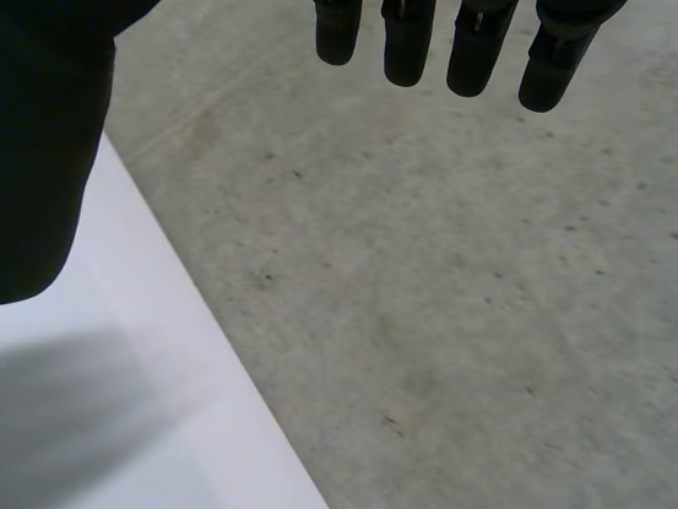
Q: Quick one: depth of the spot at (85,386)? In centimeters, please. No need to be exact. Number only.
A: 29
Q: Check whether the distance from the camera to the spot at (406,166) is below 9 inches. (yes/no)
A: No
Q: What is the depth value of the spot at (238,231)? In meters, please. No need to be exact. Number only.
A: 0.54
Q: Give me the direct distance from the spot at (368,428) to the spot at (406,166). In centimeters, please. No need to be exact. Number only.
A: 28
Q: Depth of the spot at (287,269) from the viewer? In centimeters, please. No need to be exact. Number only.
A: 53
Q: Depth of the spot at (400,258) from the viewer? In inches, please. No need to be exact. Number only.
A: 20
